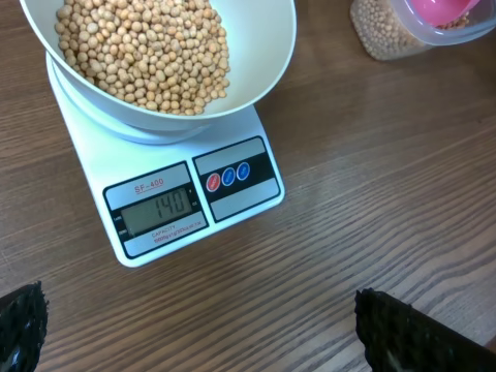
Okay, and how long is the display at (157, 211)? Estimated 5.1 centimetres.
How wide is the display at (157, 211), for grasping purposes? The display at (157, 211): about 2.0 centimetres.
